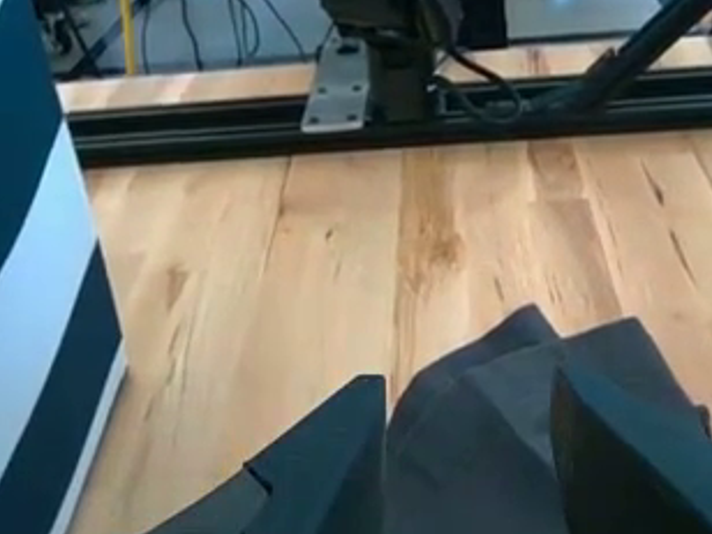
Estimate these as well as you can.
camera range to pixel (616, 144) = 23.1 inches
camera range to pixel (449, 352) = 16.7 inches
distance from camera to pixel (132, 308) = 19.6 inches
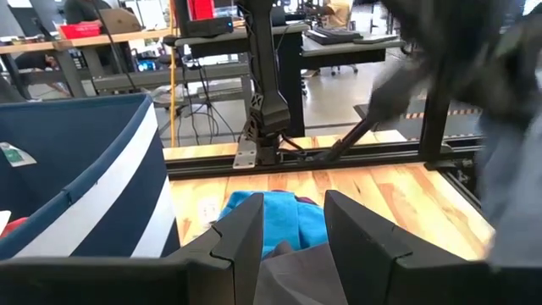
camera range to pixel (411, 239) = 2.6 inches
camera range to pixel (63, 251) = 6.1 inches
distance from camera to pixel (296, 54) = 37.1 inches
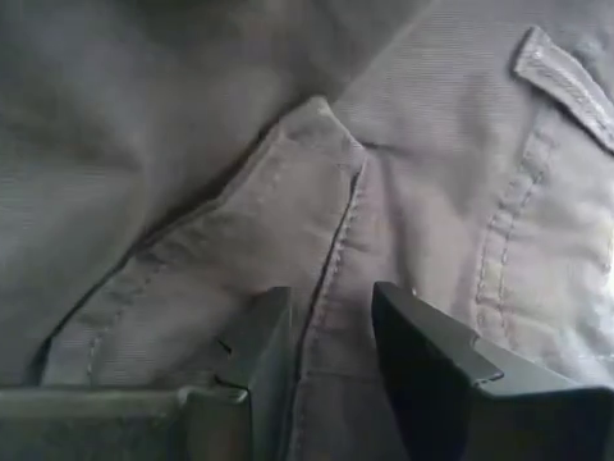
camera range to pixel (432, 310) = 3.5 inches
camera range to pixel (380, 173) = 4.8 inches
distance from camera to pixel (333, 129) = 4.5 inches
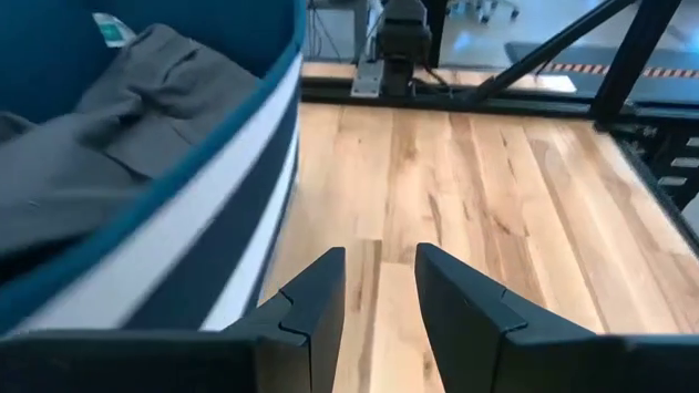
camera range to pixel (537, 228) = 17.8 inches
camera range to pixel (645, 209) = 18.7 inches
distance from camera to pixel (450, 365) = 3.2 inches
